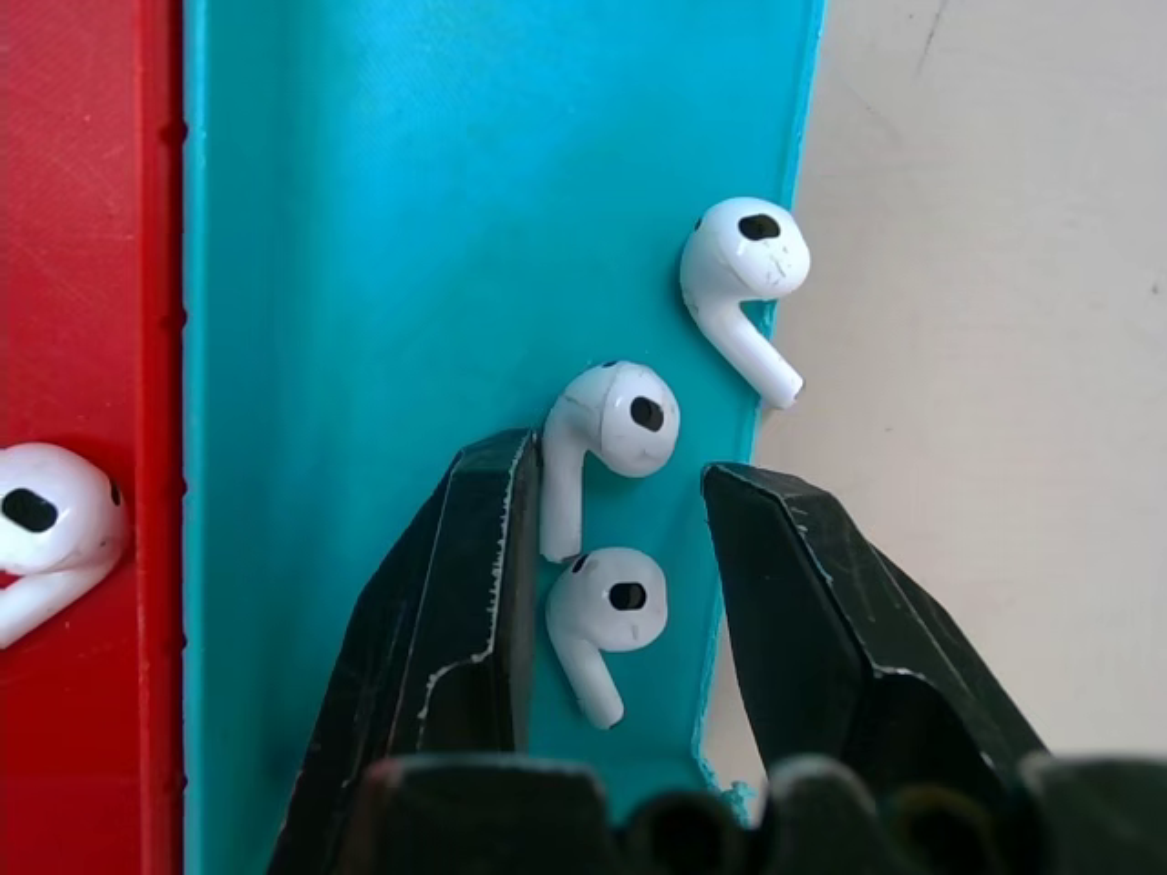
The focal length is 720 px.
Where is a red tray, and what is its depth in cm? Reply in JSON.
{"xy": [92, 299], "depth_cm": 9.4}
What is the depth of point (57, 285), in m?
0.09
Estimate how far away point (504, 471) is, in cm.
7.7
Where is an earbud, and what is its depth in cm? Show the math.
Location: (609, 600)
Endpoints: (571, 687), (634, 551)
Size in the image = sqrt((634 - 571)^2 + (687 - 551)^2) = 150 px
Physical size ≈ 2.3 cm
Depth = focal length * physical size / size in the image = 720 * 2.3 / 150 = 11.0 cm
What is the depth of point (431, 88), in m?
0.10
